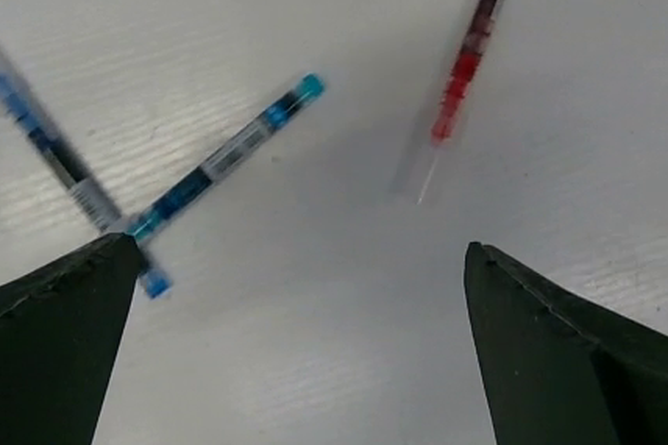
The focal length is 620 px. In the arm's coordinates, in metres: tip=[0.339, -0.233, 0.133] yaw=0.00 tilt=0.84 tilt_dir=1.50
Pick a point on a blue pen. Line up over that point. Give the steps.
Blue pen: at (222, 163)
Spot straight below the gripper: (288, 211)
Error right in the picture ≈ -0.027 m
Error up in the picture ≈ 0.021 m
Picture right, in the arm's axes = (cos(yaw), sin(yaw)) = (cos(0.00), sin(0.00)) = (1.000, 0.000)
Picture up, in the arm's axes = (-sin(yaw), cos(yaw)) = (0.000, 1.000)
Move = error right * picture right + error up * picture up = -0.027 * (1.000, 0.000) + 0.021 * (0.000, 1.000) = (-0.027, 0.021) m
Goal = tip + move = (0.339, -0.233) + (-0.027, 0.021) = (0.312, -0.212) m
Length of the move = sqrt((-0.027)^2 + 0.021^2) = 0.034 m
Lined up already (within 0.02 m)? 0.034 >= 0.02, so no
